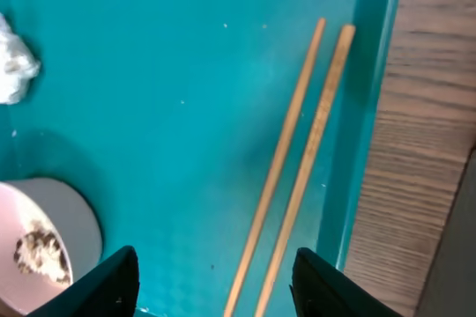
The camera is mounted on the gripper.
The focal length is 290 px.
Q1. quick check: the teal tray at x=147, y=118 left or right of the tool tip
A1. Left!

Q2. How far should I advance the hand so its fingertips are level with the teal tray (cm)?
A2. 12.7 cm ahead.

